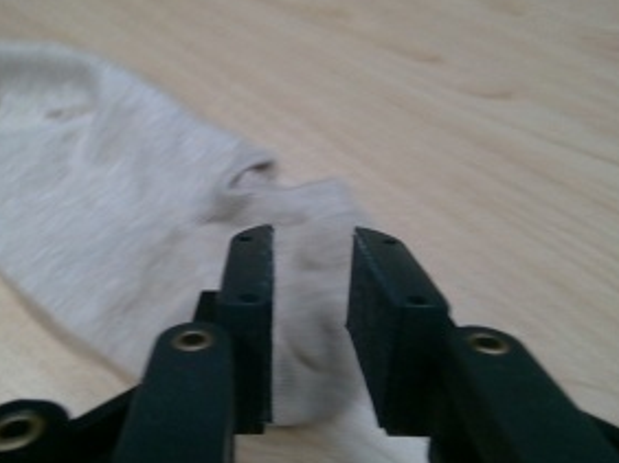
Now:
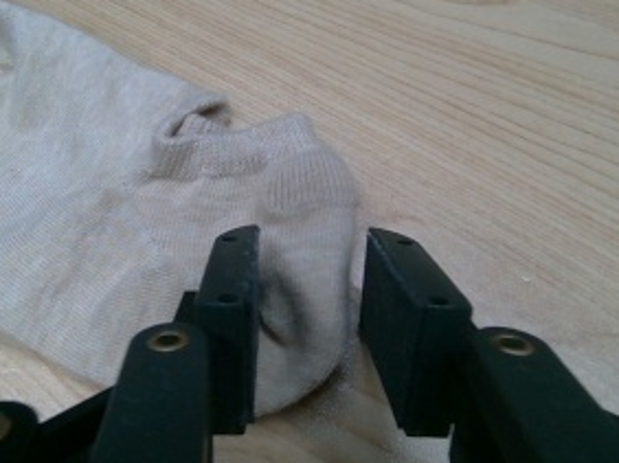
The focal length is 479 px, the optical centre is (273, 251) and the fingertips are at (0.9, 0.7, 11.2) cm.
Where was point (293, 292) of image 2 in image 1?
[329, 329]
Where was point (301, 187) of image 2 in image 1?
[338, 242]
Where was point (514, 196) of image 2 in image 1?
[506, 263]
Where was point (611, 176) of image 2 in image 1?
[584, 254]
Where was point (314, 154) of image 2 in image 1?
[349, 214]
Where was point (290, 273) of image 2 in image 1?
[328, 312]
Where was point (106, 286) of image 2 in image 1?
[168, 307]
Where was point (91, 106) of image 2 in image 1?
[160, 152]
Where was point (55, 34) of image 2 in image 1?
[134, 88]
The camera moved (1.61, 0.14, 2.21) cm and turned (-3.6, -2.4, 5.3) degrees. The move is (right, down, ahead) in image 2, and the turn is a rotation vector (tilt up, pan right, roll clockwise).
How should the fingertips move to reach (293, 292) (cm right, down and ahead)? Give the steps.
In image 1: (329, 329)
Lens distortion: small
Corrected for the turn = (329, 329) rotated by (3.6, 2.4, -5.3) degrees = (354, 292)
Disparity in x = 354 - 293 = 61 px
Pixels from centre = 354 - 273 = 81 px
Depth = (focal length * move right - pixels from centre * move ahead) / disparity = (479 * 1.61 - 81 * 2.21) / 61 = (771.19 - 179.01) / 61 = 592.18 / 61 = 9.7 cm
Right of the camera = (x - centre x) * depth / focal length = (293 - 273) * 9.7 / 479 = 0.4 cm
Down from the camera = (y - centre y) * depth / focal length = (292 - 251) * 9.7 / 479 = 0.8 cm
Offset = (right, down, depth) - fingertips = (0.4, 0.8, 9.7) - (0.9, 0.7, 11.2) = (-0.5, 0.1, -1.5) cm
Between the fingers? yes
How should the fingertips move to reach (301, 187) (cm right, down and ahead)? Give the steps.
In image 1: (338, 242)
Lens distortion: small
Corrected for the turn = (338, 242) rotated by (3.6, 2.4, -5.3) degrees = (356, 205)
Disparity in x = 356 - 301 = 55 px
Pixels from centre = 356 - 273 = 83 px
Depth = (focal length * move right - pixels from centre * move ahead) / disparity = (479 * 1.61 - 83 * 2.21) / 55 = (771.19 - 183.43) / 55 = 587.76 / 55 = 10.7 cm
Right of the camera = (x - centre x) * depth / focal length = (301 - 273) * 10.7 / 479 = 0.6 cm
Down from the camera = (y - centre y) * depth / focal length = (187 - 251) * 10.7 / 479 = -1.4 cm
Offset = (right, down, depth) - fingertips = (0.6, -1.4, 10.7) - (0.9, 0.7, 11.2) = (-0.3, -2.1, -0.5) cm
Between the fingers? no
